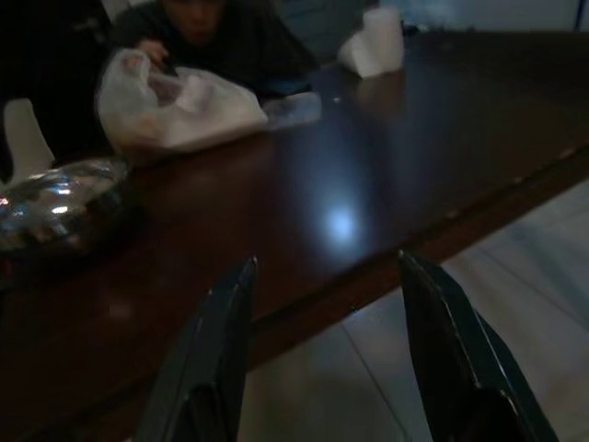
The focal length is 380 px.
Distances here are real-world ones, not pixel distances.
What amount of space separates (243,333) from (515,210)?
33.7 centimetres

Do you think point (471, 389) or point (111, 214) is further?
point (111, 214)

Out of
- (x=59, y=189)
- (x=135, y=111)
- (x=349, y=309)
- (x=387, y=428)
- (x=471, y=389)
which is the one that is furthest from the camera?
(x=387, y=428)

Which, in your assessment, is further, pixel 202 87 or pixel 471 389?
pixel 202 87

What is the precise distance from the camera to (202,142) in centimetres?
61.2

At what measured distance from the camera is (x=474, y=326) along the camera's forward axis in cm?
7.6

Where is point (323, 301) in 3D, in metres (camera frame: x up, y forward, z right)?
(-0.062, 0.287, 0.020)

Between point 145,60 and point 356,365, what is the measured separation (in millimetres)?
822

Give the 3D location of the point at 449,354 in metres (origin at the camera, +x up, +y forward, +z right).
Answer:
(-0.027, 0.074, 0.030)

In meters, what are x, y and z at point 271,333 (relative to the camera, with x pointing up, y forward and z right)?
(-0.084, 0.280, -0.019)

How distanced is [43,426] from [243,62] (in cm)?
93.4

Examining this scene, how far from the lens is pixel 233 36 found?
959 mm

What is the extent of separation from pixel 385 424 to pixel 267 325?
718mm

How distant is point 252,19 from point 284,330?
90.8 cm

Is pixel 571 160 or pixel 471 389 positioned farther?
pixel 571 160

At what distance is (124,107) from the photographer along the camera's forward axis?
584mm

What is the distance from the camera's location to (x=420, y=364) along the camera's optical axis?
0.306 ft

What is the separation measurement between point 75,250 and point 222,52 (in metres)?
0.748

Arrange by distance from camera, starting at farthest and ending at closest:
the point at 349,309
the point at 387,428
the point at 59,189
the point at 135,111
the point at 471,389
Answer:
the point at 387,428, the point at 135,111, the point at 59,189, the point at 349,309, the point at 471,389

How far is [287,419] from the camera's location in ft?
2.929

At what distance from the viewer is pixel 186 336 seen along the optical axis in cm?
7.6

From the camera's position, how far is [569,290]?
3.191ft

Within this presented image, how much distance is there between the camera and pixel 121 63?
640 mm
